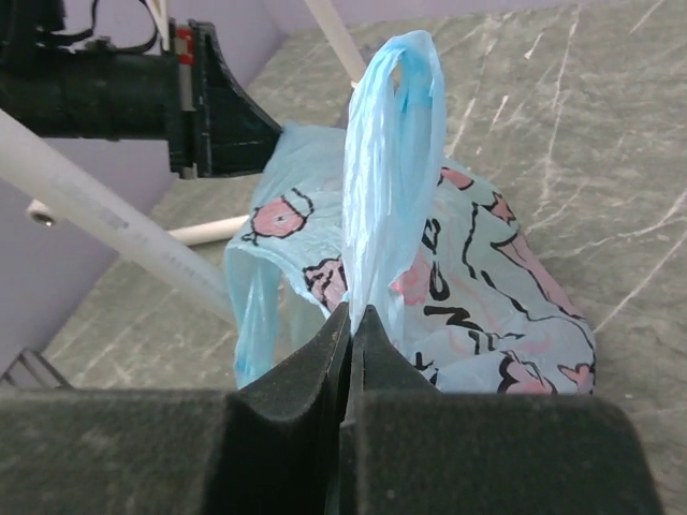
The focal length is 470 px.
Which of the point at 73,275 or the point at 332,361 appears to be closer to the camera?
the point at 332,361

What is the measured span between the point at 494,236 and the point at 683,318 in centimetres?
15.6

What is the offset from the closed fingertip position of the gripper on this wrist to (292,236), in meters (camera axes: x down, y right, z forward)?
(-0.030, -0.032, 0.109)

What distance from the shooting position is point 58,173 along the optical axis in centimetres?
23.6

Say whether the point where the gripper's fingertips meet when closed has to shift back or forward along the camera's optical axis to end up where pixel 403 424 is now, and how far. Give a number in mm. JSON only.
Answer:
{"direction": "back", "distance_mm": 118}

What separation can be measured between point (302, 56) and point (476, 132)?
0.429m

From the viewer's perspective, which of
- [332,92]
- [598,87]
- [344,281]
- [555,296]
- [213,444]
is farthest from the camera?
[332,92]

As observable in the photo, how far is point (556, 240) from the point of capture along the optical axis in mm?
407

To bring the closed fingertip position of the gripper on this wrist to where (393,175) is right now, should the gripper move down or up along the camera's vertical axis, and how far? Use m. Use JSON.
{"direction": "up", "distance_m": 0.042}

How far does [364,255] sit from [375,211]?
0.043 ft

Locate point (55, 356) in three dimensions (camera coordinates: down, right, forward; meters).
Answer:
(0.142, -0.412, 0.692)

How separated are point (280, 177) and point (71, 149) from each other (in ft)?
1.777

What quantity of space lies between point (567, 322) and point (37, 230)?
2.394 feet

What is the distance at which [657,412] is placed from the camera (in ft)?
1.000

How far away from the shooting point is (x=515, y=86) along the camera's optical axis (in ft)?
1.753

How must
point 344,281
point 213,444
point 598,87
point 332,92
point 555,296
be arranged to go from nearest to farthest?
point 213,444 < point 344,281 < point 555,296 < point 598,87 < point 332,92

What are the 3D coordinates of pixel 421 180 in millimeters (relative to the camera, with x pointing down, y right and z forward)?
(-24, 25, 144)

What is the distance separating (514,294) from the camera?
300mm

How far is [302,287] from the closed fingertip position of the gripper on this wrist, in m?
0.086

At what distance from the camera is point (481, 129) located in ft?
1.717

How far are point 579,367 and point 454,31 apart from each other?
1.739ft

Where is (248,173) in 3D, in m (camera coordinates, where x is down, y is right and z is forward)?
(-0.064, -0.072, 0.359)

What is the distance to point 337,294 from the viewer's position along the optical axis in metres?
0.220

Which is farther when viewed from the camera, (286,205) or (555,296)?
(555,296)

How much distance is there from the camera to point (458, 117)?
0.552 meters

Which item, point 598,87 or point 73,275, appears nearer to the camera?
point 598,87

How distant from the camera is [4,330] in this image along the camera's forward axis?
711 mm
